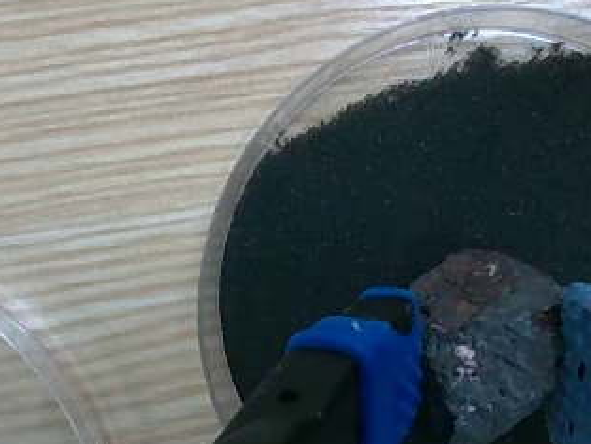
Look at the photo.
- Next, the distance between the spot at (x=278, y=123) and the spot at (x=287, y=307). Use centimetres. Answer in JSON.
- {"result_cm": 3.0}
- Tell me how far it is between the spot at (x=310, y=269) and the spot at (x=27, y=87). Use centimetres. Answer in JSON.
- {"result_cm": 5.2}
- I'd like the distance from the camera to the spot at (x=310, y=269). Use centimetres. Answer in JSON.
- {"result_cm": 12.3}
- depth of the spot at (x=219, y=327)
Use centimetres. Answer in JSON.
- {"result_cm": 12.6}
